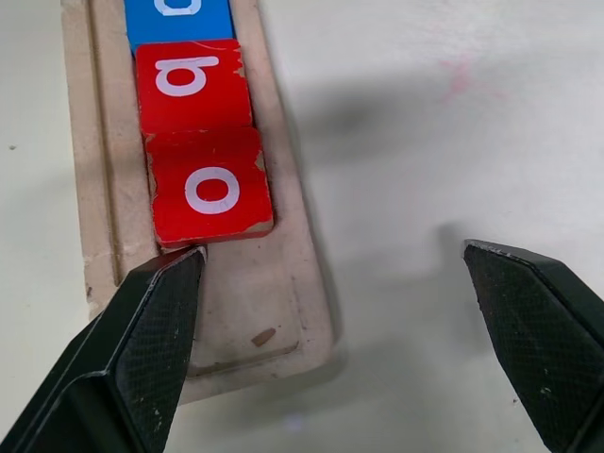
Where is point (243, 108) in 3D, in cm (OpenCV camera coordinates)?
(-1.6, -3.7, 11.5)

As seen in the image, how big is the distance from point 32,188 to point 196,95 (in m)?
0.062

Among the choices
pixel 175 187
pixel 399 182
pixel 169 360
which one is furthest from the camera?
pixel 399 182

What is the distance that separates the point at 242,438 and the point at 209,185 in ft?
0.243

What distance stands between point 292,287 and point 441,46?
0.397 ft

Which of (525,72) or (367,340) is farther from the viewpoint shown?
(525,72)

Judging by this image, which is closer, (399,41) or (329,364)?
(329,364)

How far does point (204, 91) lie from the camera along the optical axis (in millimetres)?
114

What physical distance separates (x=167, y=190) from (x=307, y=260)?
0.047m

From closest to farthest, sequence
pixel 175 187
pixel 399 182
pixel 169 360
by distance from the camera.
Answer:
1. pixel 169 360
2. pixel 175 187
3. pixel 399 182

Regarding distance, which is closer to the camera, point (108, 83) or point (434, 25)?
point (108, 83)

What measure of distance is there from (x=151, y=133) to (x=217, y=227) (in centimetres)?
3.5

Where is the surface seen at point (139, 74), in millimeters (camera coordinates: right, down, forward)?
(-48, -47, 113)

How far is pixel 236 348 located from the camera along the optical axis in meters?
0.107

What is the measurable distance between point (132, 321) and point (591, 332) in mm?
77

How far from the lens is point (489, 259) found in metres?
0.091

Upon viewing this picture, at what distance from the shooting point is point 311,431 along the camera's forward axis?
11.3 centimetres

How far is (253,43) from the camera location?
134 millimetres

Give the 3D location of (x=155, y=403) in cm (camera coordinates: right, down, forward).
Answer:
(-2.6, 3.3, 6.8)

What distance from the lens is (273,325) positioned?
111mm

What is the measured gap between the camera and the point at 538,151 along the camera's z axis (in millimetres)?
150

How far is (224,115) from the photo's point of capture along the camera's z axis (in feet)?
0.370

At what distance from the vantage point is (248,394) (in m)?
0.110
